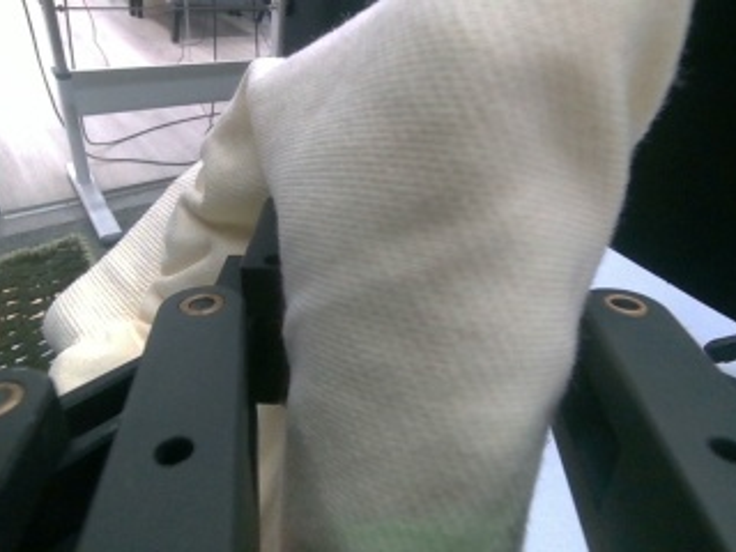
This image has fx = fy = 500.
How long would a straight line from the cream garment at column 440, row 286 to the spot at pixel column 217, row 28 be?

About 2.81 m.

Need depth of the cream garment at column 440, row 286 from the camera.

About 0.06 m.

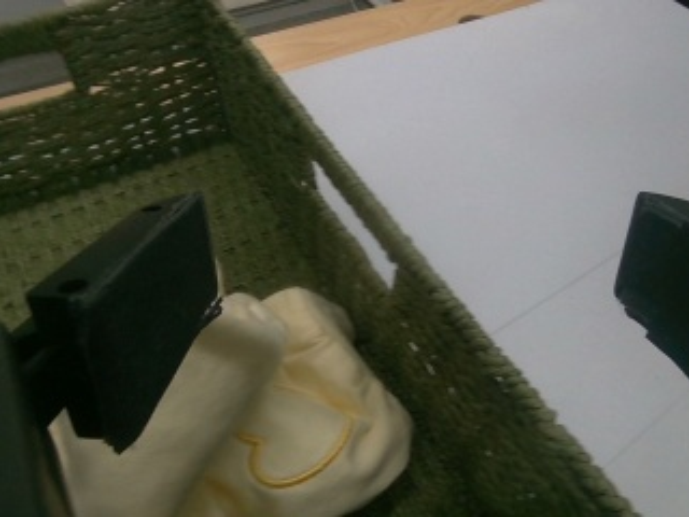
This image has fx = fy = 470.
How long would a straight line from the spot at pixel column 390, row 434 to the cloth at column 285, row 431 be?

About 0.05 m.

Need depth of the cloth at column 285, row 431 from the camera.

About 0.19 m.

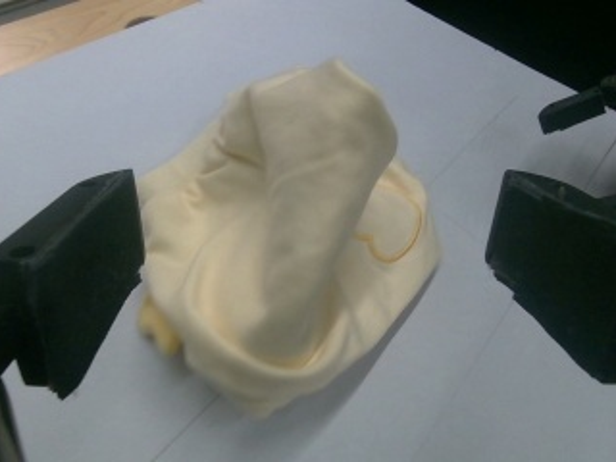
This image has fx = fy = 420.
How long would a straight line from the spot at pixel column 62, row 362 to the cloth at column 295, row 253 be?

About 0.11 m.

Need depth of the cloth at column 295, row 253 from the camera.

About 0.17 m.

